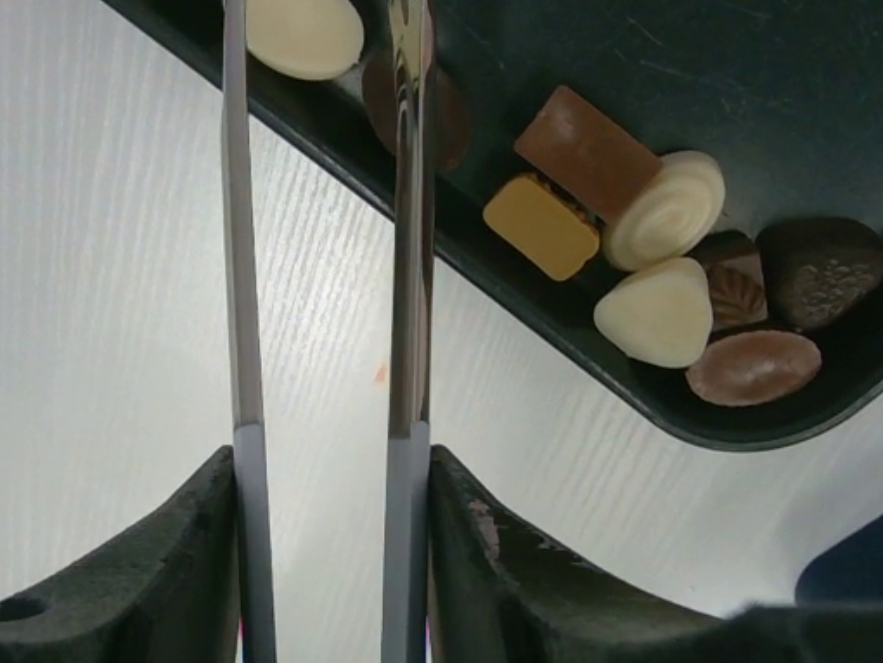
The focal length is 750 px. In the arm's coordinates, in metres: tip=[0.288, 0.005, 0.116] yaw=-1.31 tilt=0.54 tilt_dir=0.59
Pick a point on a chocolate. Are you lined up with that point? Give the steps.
Chocolate: at (573, 144)
Going straight down, the gripper lands at: (399, 307)
Error right in the image: about 0.049 m
Error up in the image: about 0.054 m
Image right, in the arm's axes = (cos(yaw), sin(yaw)) = (cos(-1.31), sin(-1.31)) = (0.258, -0.966)
Image up, in the arm's axes = (-sin(yaw), cos(yaw)) = (0.966, 0.258)
Move = error right * image right + error up * image up = 0.049 * (0.258, -0.966) + 0.054 * (0.966, 0.258) = (0.065, -0.033) m
New position = tip + move = (0.288, 0.005) + (0.065, -0.033) = (0.353, -0.028) m
Distance to move = sqrt(0.065^2 + (-0.033)^2) = 0.073 m
Lined up (within 0.02 m)? 0.073 >= 0.02, so no
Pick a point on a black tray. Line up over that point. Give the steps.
Black tray: at (854, 71)
Going straight down, the gripper lands at: (399, 307)
Error right in the image: about 0.121 m
Error up in the image: about 0.073 m
Image right, in the arm's axes = (cos(yaw), sin(yaw)) = (cos(-1.31), sin(-1.31)) = (0.258, -0.966)
Image up, in the arm's axes = (-sin(yaw), cos(yaw)) = (0.966, 0.258)
Move = error right * image right + error up * image up = 0.121 * (0.258, -0.966) + 0.073 * (0.966, 0.258) = (0.102, -0.098) m
New position = tip + move = (0.288, 0.005) + (0.102, -0.098) = (0.390, -0.093) m
Distance to move = sqrt(0.102^2 + (-0.098)^2) = 0.141 m
Lined up to begin with (within 0.02 m)? 0.141 >= 0.02, so no
